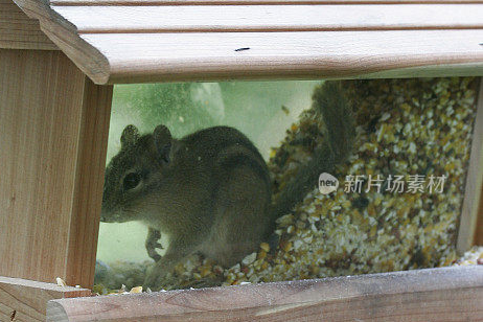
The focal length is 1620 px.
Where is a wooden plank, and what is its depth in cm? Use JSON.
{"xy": [35, 162], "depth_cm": 94.8}
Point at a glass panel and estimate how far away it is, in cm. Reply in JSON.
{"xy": [284, 179], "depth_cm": 100.1}
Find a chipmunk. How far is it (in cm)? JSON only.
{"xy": [212, 186], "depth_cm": 97.0}
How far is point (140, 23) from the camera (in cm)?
87.6
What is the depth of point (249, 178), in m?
0.985
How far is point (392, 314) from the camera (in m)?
1.012
